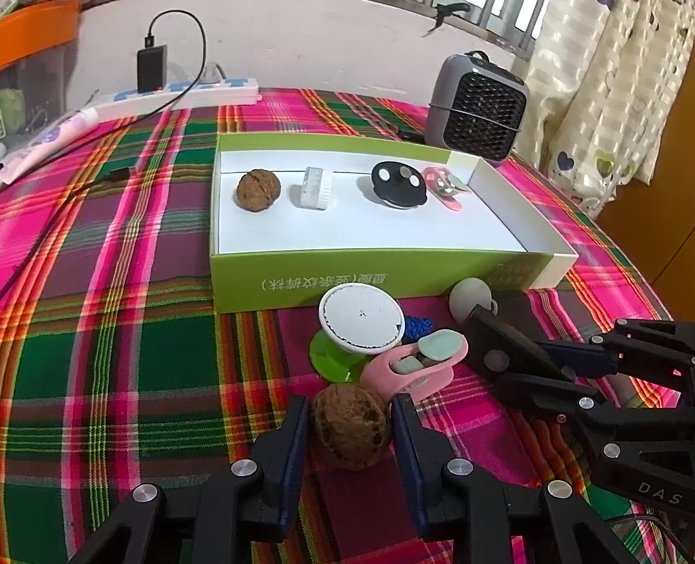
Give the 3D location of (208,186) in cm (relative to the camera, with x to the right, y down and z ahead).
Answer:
(-10.2, -7.3, 22.6)

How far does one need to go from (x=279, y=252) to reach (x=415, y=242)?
11.7 centimetres

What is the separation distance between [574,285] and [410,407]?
22.9cm

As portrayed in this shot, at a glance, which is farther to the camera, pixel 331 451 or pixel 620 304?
pixel 620 304

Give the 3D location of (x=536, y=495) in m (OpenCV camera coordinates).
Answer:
(0.048, 0.052, 0.061)

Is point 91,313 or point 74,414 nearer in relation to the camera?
point 74,414

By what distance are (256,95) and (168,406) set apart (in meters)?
0.411

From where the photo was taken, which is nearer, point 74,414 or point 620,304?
point 74,414

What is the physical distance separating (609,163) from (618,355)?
84.6 cm

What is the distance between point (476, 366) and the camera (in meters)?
0.154

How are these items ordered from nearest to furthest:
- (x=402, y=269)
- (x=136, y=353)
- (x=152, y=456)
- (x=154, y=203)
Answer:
(x=152, y=456)
(x=136, y=353)
(x=402, y=269)
(x=154, y=203)

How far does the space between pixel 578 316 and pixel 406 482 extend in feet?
0.699

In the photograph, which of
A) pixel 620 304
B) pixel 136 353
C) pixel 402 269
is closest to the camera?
pixel 136 353

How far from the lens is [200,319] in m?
0.145

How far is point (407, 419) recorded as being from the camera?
0.095m

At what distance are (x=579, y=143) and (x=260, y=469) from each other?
90.0 cm

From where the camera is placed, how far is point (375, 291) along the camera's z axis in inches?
5.34

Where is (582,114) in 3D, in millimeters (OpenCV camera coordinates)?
(552, -420, 576)

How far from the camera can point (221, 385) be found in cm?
12.5

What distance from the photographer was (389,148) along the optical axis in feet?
0.883

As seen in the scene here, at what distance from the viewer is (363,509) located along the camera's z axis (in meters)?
0.100

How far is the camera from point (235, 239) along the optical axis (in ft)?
0.609

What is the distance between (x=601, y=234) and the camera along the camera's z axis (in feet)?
1.195
